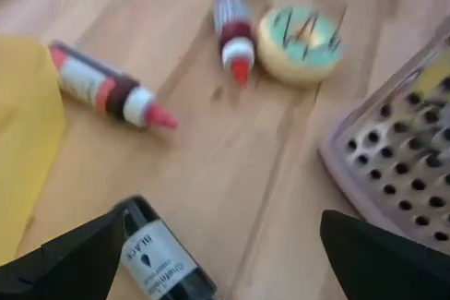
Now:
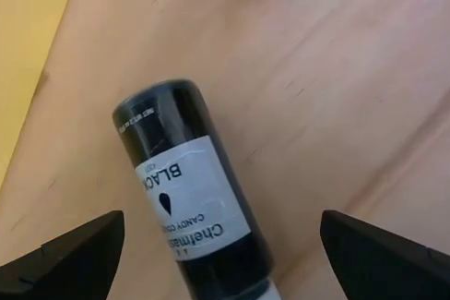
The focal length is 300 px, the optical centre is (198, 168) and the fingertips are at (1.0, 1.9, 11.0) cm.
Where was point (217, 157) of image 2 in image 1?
[167, 229]
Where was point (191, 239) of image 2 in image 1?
[166, 276]
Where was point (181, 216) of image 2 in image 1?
[157, 264]
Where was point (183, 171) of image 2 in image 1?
[152, 237]
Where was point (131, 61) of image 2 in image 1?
[94, 199]
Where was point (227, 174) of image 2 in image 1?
[175, 238]
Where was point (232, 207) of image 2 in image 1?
[184, 254]
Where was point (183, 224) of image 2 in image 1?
[160, 268]
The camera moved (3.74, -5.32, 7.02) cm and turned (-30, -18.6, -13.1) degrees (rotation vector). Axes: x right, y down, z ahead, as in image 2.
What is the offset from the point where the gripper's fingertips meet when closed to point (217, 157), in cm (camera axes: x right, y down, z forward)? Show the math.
Match in image 1: (167, 229)
Lens distortion: small
With the camera's turn undone = (167, 229) rotated by (30, 18.6, 13.1) degrees = (273, 70)
Shift in y = 70 − 157 = -87 px
Pixels from centre = 70 − 168 = -98 px
Depth = (focal length × move down − pixels from centre × move ahead) / shift = (300 × (-5.32) − (-98) × 7.02) / (-87) = (-1596 − (-687.96)) / (-87) = -908.04 / (-87) = 10.4 cm
Right of the camera = (x − centre x) × depth / focal length = (217 − 198) × 10.4 / 300 = 0.7 cm
Down from the camera = (y − centre y) × depth / focal length = (157 − 168) × 10.4 / 300 = -0.4 cm
From the fingertips = (right, down, depth) − fingertips = (0.7, -0.4, 10.4) − (1.0, 1.9, 11.0) = (-0.3, -2.3, -0.6) cm
Would closing now pinch that exact spot? no
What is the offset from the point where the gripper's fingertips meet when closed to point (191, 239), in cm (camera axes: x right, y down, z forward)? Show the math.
Match in image 1: (166, 276)
Lens distortion: small
With the camera's turn undone = (166, 276) rotated by (30, 18.6, 13.1) degrees = (260, 116)
Shift in y = 116 − 239 = -123 px
Pixels from centre = 116 − 168 = -52 px
Depth = (focal length × move down − pixels from centre × move ahead) / shift = (300 × (-5.32) − (-52) × 7.02) / (-123) = (-1596 − (-365.04)) / (-123) = -1230.96 / (-123) = 10.0 cm
Right of the camera = (x − centre x) × depth / focal length = (191 − 198) × 10.0 / 300 = -0.2 cm
Down from the camera = (y − centre y) × depth / focal length = (239 − 168) × 10.0 / 300 = 2.4 cm
From the fingertips = (right, down, depth) − fingertips = (-0.2, 2.4, 10.0) − (1.0, 1.9, 11.0) = (-1.2, 0.5, -1.0) cm
Would closing now pinch that exact spot? yes
